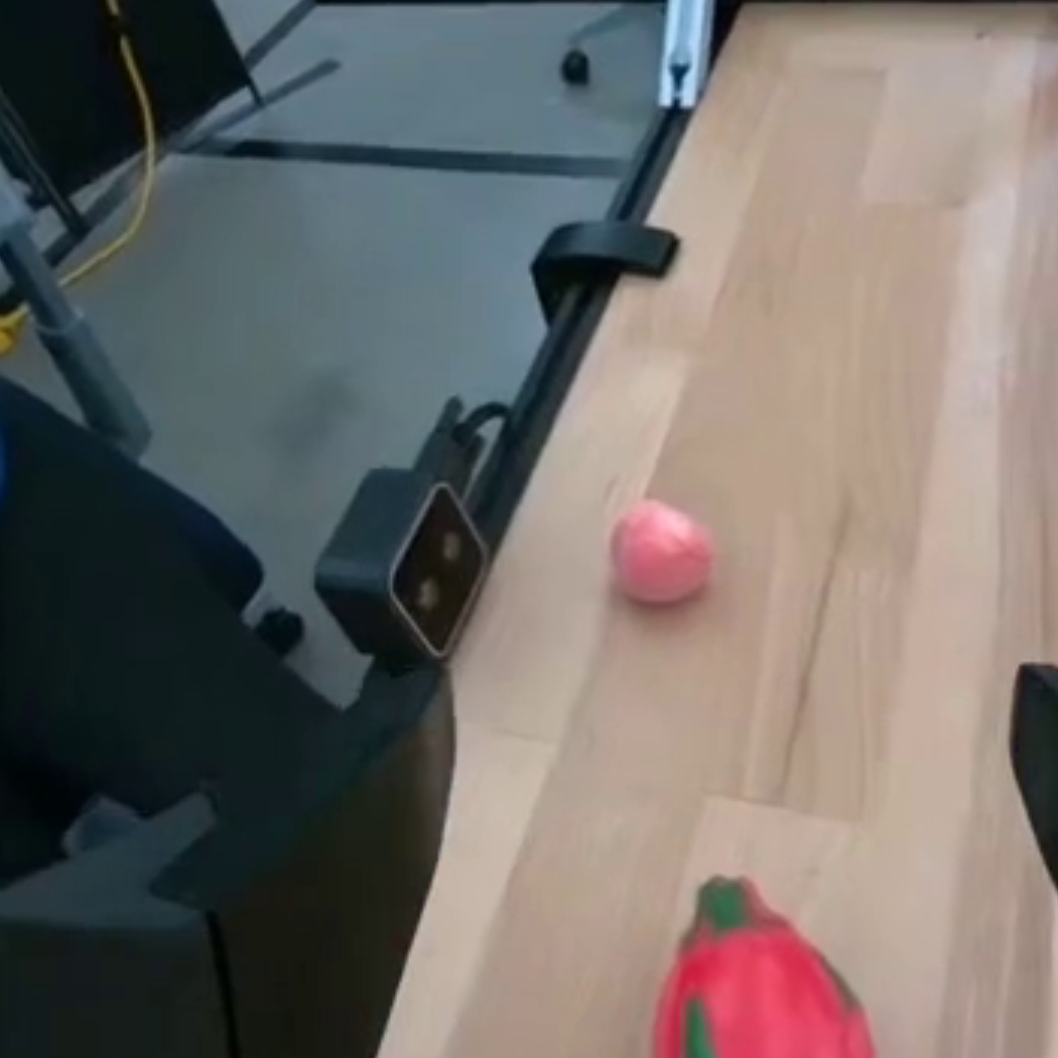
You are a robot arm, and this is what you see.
Operator: Which statement about distance from the camera is false: the red fruit located at 760,1005 is nearer or the pink ball is nearer?
Robot: The pink ball is nearer
Operator: If a robot cleared objects in order of distance from the camera, farthest first, would the pink ball be cleared before the red fruit located at 760,1005?
Robot: Yes
